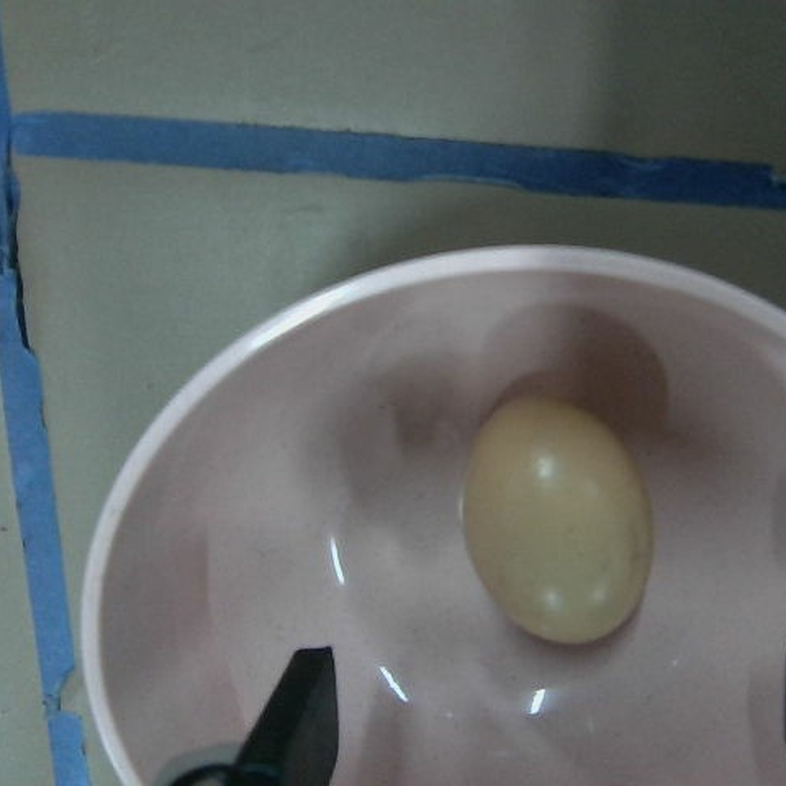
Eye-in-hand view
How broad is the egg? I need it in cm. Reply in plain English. It measures about 4.1 centimeters.
